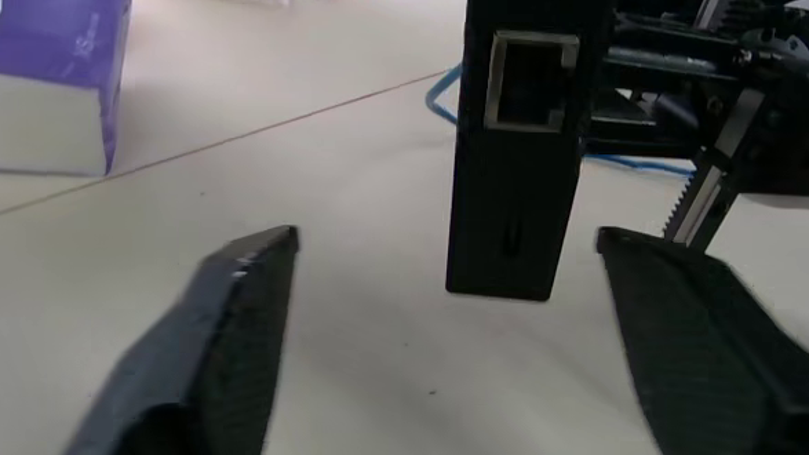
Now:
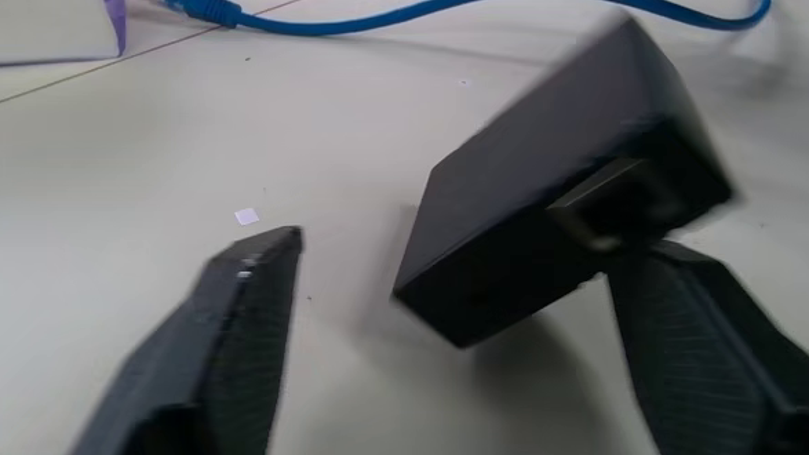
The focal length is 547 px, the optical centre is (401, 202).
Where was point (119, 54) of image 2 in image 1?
[104, 161]
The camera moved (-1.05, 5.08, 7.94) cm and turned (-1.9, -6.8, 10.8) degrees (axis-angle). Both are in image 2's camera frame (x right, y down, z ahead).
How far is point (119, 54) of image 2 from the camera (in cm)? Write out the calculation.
In image 1: (104, 161)
Lens distortion: small
With the camera's turn undone = (104, 161) rotated by (1.9, 6.8, -10.8) degrees = (179, 193)
Disparity in y = 193 − 54 = 139 px
Pixels from centre = 193 − 202 = -9 px
Depth = (focal length × move down − pixels from centre × move ahead) / disparity = (547 × 5.08 − (-9) × 7.94) / 139 = (2778.76 − (-71.46)) / 139 = 2850.22 / 139 = 20.5 cm
